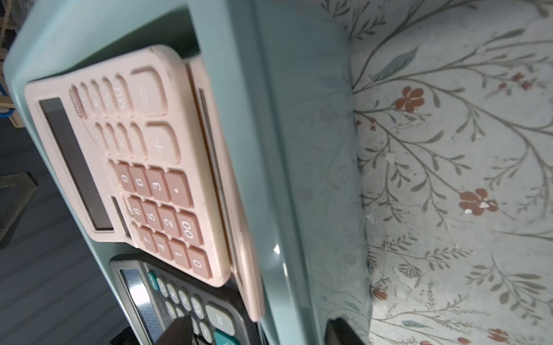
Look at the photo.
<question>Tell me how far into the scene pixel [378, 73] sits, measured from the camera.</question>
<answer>7.0 in</answer>
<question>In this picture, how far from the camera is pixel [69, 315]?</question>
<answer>23.0 in</answer>
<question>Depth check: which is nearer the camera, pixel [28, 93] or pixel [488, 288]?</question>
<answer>Pixel [28, 93]</answer>
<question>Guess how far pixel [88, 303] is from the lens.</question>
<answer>24.4 in</answer>
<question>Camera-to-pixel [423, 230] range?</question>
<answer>7.8 in</answer>
